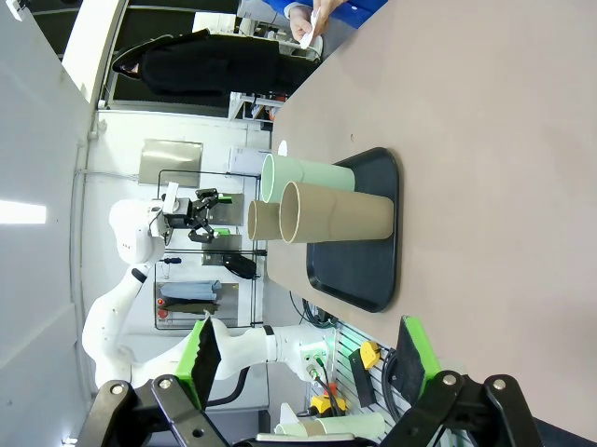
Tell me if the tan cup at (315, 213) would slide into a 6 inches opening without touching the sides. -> Yep.
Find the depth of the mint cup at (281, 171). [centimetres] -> Approx. 54.5 centimetres.
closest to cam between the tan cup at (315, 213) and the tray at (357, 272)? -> The tan cup.
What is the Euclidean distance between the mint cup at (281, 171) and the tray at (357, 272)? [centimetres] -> Approx. 22.1 centimetres.
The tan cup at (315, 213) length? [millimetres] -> Approx. 168 millimetres.
